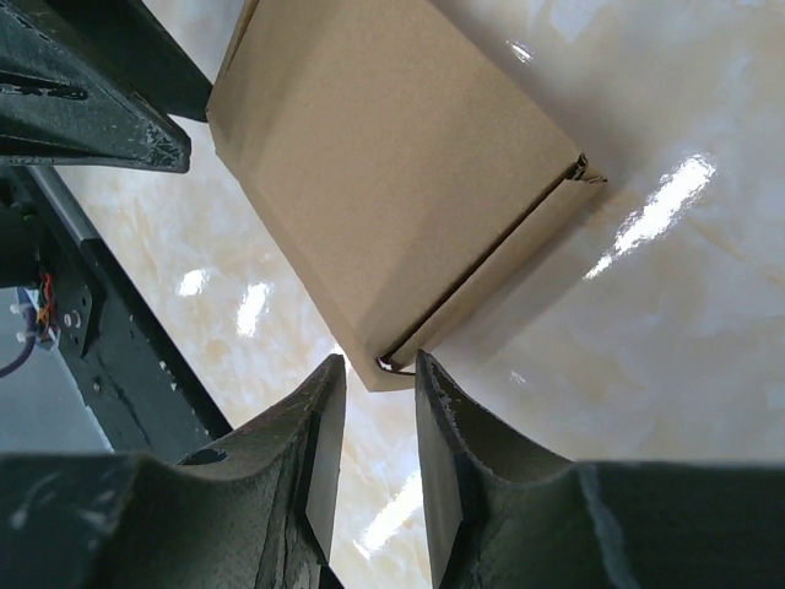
Q: aligned with the plain brown cardboard box at column 399, row 168 within 0.03m? True or false?
A: False.
Q: Tell me how far into the scene the plain brown cardboard box at column 399, row 168 sits, measured from the camera. A rough figure will do.
A: ~0.14m.
